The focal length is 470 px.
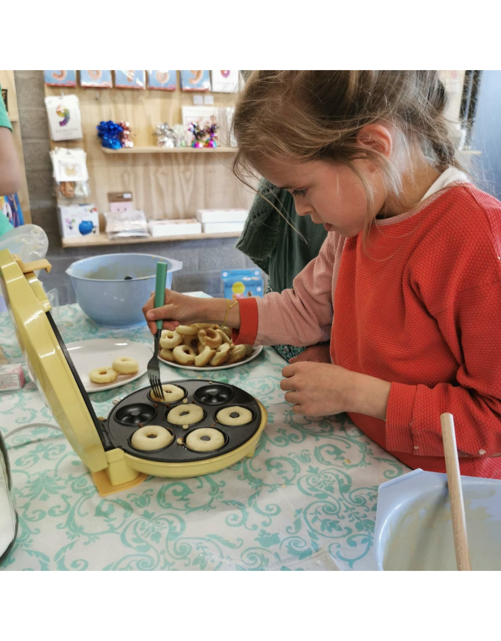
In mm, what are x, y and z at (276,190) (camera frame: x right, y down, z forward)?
(73, -359, 1294)

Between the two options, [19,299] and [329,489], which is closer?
[19,299]

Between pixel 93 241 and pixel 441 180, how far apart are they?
7.24 ft

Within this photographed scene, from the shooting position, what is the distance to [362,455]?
731 mm

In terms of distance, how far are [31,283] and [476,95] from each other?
0.83m

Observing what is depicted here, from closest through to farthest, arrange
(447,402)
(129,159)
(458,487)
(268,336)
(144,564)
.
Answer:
(458,487), (144,564), (447,402), (268,336), (129,159)

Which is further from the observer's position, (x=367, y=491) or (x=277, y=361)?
(x=277, y=361)

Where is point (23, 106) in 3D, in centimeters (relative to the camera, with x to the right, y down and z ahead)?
(-116, -110, 239)

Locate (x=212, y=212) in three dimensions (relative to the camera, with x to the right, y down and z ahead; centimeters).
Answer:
(-23, -65, 282)

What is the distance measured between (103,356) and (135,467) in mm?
477

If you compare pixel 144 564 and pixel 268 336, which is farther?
pixel 268 336

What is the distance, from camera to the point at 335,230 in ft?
2.47

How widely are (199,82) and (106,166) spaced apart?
0.71 meters

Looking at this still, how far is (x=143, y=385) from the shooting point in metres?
0.94

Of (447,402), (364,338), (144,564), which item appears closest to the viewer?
(144,564)

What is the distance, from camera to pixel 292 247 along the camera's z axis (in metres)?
1.34

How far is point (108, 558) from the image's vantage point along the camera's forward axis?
54cm

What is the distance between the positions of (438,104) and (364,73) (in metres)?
0.17

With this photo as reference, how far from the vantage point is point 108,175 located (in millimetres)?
2652

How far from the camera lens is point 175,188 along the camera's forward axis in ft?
9.31

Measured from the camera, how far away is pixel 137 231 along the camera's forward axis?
2637 millimetres

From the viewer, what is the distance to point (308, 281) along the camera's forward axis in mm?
998

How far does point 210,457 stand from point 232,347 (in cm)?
43
